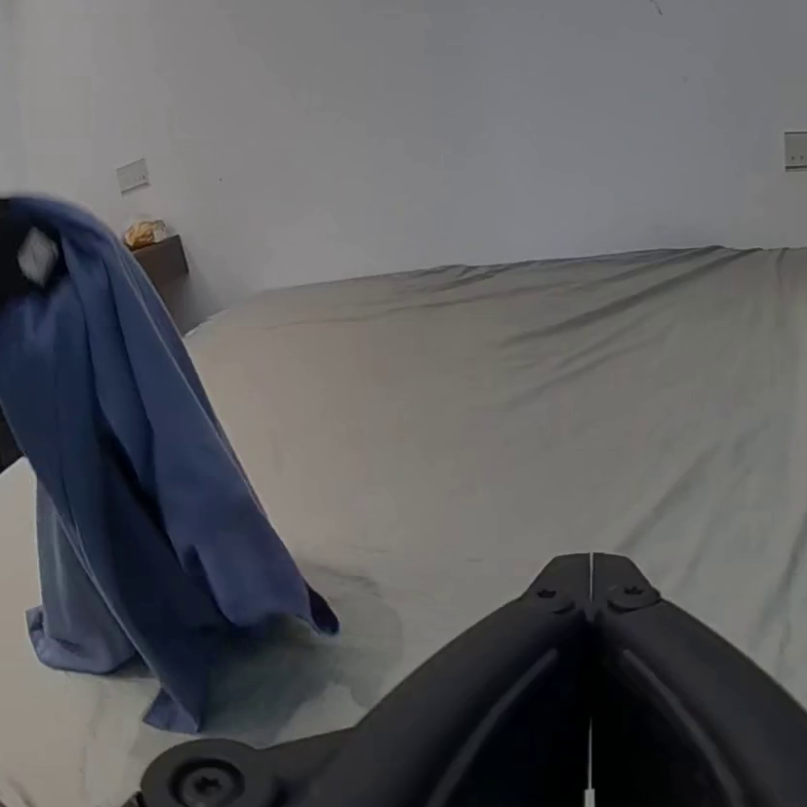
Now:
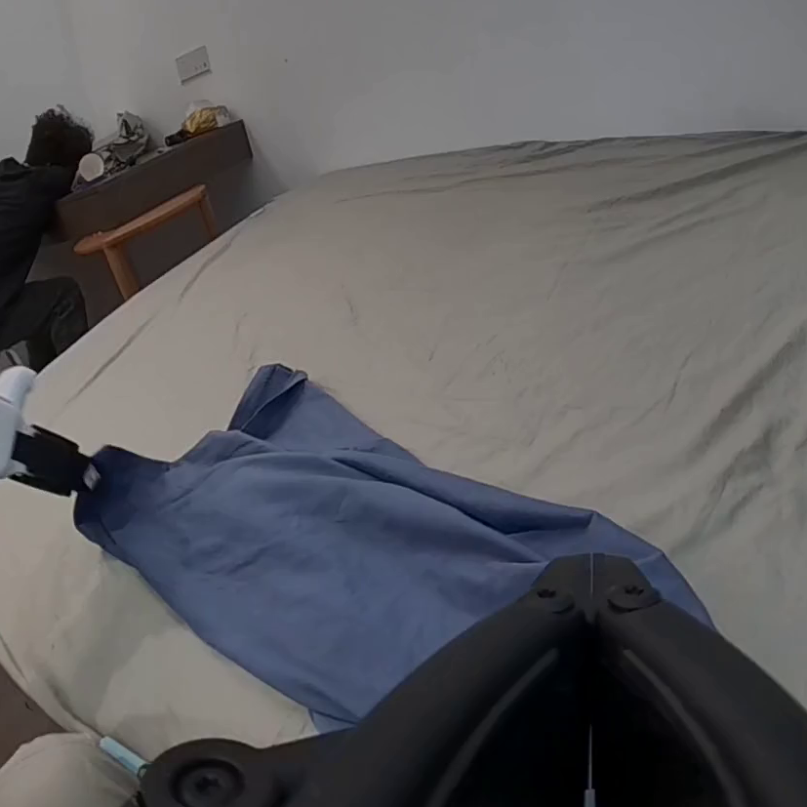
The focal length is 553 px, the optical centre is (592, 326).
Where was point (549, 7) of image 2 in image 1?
[469, 134]
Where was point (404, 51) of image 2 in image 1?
[333, 175]
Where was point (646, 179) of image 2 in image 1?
[559, 308]
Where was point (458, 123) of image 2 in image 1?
[384, 246]
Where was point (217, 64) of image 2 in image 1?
[155, 177]
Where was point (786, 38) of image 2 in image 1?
[696, 157]
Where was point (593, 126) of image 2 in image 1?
[513, 249]
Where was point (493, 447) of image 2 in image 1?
[402, 596]
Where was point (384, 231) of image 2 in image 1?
[311, 364]
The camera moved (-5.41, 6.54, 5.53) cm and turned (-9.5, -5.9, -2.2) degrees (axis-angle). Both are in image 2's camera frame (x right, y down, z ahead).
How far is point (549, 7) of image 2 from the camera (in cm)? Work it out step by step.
Match in image 1: (469, 134)
Lens distortion: too large to triangulate
Estimated depth ≈ 124.1 cm
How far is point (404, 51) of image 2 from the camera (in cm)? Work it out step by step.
Match in image 1: (333, 175)
Lens distortion: too large to triangulate
Estimated depth ≈ 135.5 cm
